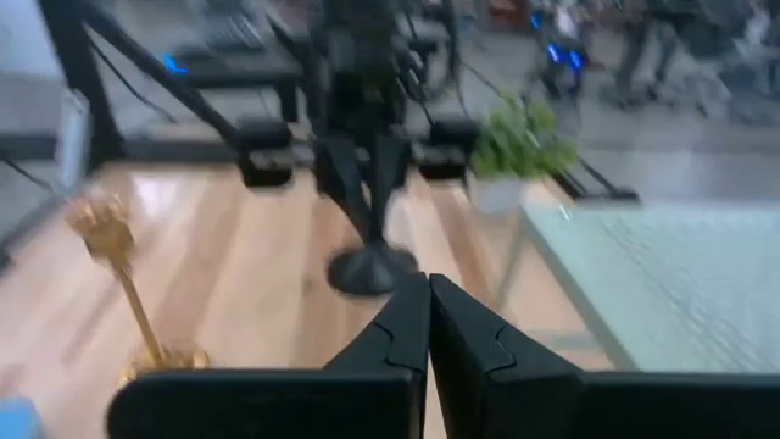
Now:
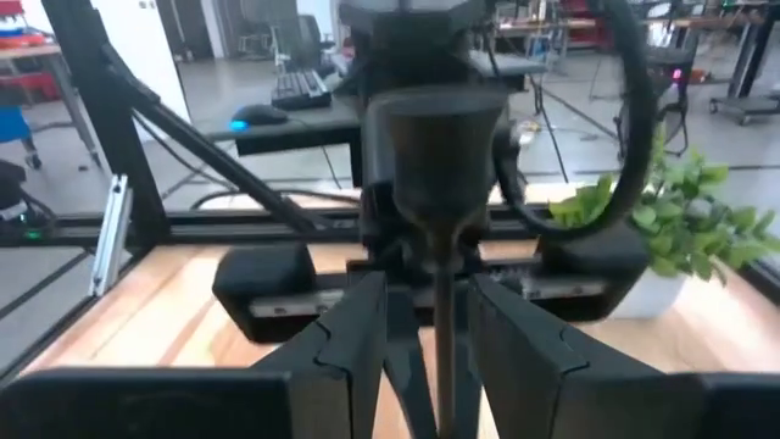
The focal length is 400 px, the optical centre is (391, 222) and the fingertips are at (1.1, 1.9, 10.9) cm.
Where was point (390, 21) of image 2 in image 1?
out of view
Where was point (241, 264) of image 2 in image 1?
[250, 121]
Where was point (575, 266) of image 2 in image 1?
[444, 134]
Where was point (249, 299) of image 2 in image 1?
[249, 151]
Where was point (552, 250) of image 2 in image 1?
[434, 126]
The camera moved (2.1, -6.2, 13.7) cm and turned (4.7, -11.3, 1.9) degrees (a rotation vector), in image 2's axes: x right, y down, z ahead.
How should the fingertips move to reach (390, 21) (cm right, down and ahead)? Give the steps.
Match in image 1: out of view, so can't triangulate
Depth ≈ 16.4 cm
Right of the camera = (x − centre x) × depth ÷ focal length = (390 − 391) × 16.4 ÷ 400 = 0.0 cm
Down from the camera = (y − centre y) × depth ÷ focal length = (21 − 222) × 16.4 ÷ 400 = -8.2 cm
Offset = (right, down, depth) − fingertips = (0.0, -8.2, 16.4) − (1.1, 1.9, 10.9) = (-1.1, -10.1, 5.5) cm
Is that point where the fingertips would close? no
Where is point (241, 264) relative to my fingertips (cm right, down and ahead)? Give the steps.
Match in image 1: (250, 121)
Lens distortion: small
Without the rotation = (250, 121) rotated by (-4.7, 11.3, -1.9) degrees = (333, 162)
Parallax in y = 162 − 264 = -102 px
Pixels from centre = 162 − 222 = -60 px
Depth = (focal length × move down − pixels from centre × move ahead) ÷ parallax = (400 × (-6.2) − (-60) × 13.7) ÷ (-102) = (-2480 − (-822)) ÷ (-102) = -1658 ÷ (-102) = 16.3 cm
Right of the camera = (x − centre x) × depth ÷ focal length = (241 − 391) × 16.3 ÷ 400 = -6.1 cm
Down from the camera = (y − centre y) × depth ÷ focal length = (264 − 222) × 16.3 ÷ 400 = 1.7 cm
Offset = (right, down, depth) − fingertips = (-6.1, 1.7, 16.3) − (1.1, 1.9, 10.9) = (-7.2, -0.2, 5.4) cm
Is that point where the fingertips would close? no
